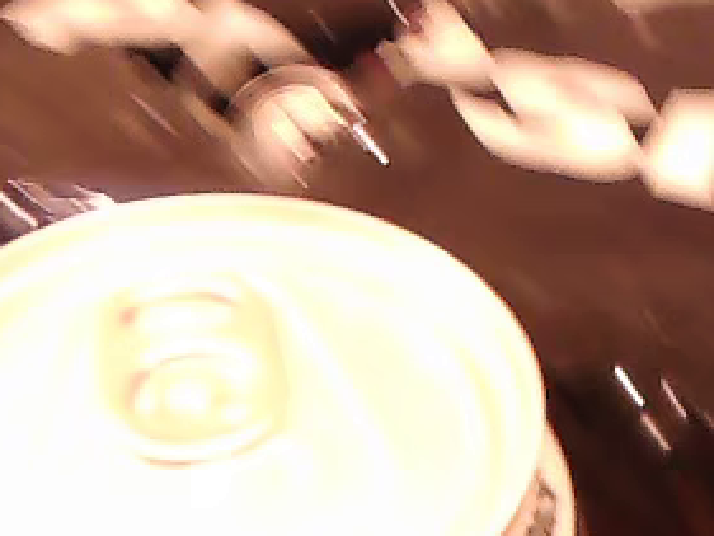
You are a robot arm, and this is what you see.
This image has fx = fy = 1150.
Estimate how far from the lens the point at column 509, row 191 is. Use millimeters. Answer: About 347 mm.
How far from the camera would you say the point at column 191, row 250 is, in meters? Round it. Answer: About 0.10 m.
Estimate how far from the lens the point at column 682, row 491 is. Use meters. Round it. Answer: About 0.28 m.
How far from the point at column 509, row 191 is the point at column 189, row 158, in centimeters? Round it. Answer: About 10 cm.
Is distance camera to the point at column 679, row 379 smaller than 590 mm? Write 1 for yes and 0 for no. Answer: 1
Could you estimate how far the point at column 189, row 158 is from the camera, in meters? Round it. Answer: About 0.36 m.
